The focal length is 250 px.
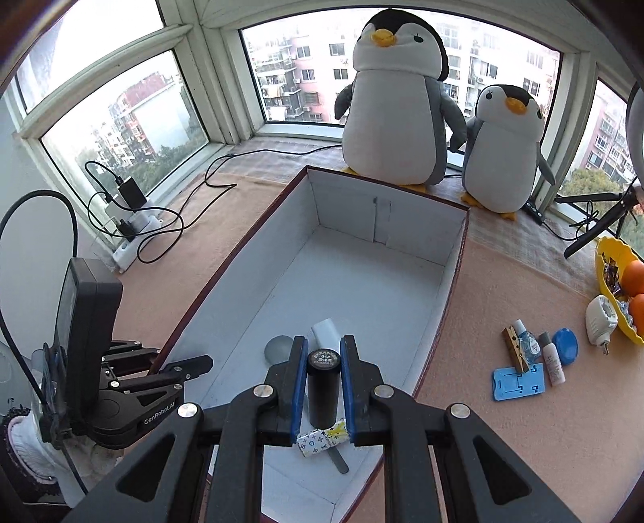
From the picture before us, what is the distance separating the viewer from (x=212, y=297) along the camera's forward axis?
8.20 inches

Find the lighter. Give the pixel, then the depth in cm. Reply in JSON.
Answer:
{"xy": [322, 439], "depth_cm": 19.6}

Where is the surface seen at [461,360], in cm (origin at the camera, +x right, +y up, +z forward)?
(15.0, -8.8, 23.0)

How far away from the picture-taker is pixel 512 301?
25.2 centimetres

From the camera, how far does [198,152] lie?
20.80 inches

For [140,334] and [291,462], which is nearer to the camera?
[291,462]

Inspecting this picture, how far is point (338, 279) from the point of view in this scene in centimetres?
30.3

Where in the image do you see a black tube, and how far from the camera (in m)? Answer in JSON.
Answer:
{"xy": [323, 386], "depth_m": 0.104}

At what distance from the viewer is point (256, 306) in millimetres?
286

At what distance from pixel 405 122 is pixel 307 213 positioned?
0.636 feet

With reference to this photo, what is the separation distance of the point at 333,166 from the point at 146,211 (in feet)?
1.263

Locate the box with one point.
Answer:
(453,258)

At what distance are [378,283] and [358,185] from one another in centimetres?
11.6

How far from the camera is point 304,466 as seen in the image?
0.640 feet

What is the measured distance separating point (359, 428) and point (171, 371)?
0.575ft

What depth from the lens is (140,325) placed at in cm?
30.6

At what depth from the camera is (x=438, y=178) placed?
1.142 ft

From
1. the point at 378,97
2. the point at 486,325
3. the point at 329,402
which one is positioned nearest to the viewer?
the point at 329,402

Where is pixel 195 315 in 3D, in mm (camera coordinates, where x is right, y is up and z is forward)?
(-111, -31, 194)

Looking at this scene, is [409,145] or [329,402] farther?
[409,145]
